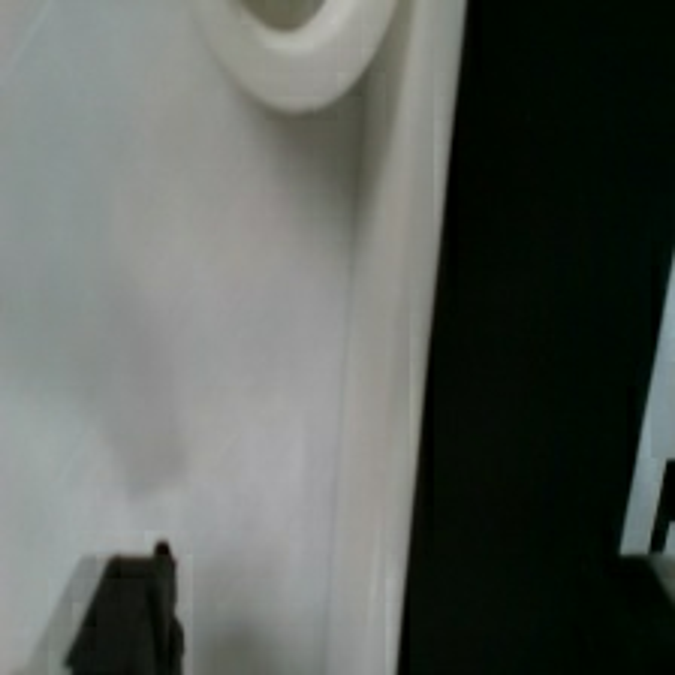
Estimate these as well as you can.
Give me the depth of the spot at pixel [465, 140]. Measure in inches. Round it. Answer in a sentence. The camera is separated from the spot at pixel [465, 140] by 4 inches.
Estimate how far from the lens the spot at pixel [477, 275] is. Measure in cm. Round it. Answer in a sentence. The range from the camera to the spot at pixel [477, 275] is 11 centimetres.
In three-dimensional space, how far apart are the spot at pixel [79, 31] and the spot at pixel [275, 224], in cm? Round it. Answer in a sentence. Going straight from the spot at pixel [79, 31] to the spot at pixel [275, 224] covers 4 centimetres.
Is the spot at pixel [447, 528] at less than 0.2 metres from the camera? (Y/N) Y
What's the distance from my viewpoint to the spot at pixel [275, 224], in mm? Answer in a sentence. The depth of the spot at pixel [275, 224] is 94 millimetres.
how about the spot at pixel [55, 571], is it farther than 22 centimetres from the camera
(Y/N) N
